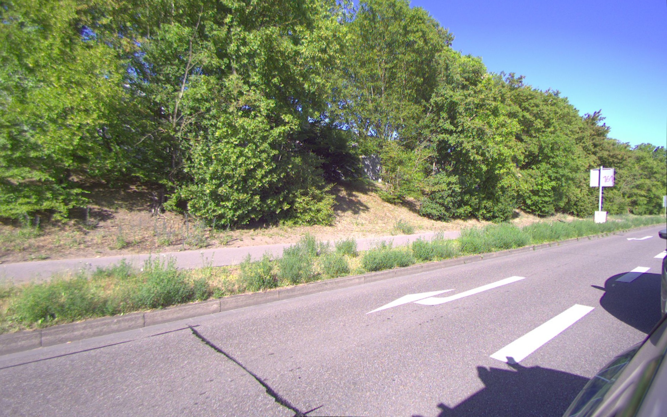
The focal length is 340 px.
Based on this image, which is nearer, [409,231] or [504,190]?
[409,231]

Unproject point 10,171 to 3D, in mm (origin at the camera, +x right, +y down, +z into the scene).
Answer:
(-7371, -743, 7994)

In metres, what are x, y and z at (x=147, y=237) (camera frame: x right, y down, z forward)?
(-4.67, 0.82, 8.87)

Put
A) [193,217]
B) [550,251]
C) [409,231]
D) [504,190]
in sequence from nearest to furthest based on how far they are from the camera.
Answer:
[193,217] → [550,251] → [409,231] → [504,190]

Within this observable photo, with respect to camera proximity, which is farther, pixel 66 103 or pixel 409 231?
pixel 409 231

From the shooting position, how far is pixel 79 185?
1040 cm

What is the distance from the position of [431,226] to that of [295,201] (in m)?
7.49

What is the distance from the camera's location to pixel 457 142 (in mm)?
16407

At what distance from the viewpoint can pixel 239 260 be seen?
302 inches

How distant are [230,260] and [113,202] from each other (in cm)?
496

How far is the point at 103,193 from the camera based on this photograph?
33.9ft

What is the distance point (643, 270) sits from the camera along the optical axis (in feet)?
27.8

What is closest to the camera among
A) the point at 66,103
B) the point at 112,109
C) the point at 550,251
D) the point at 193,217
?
the point at 66,103

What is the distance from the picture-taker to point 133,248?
26.7 ft

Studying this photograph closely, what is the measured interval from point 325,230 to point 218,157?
4.67 metres

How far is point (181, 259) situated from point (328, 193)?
7.27 meters

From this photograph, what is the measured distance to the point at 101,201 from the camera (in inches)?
392

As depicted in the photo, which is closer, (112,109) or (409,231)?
(112,109)

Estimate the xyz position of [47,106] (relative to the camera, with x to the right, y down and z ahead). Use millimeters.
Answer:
(-6137, -2046, 7520)

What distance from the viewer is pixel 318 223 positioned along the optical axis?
13.2 meters

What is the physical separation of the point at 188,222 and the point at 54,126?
3.91m

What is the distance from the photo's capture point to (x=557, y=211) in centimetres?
3303

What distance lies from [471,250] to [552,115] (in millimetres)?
24582
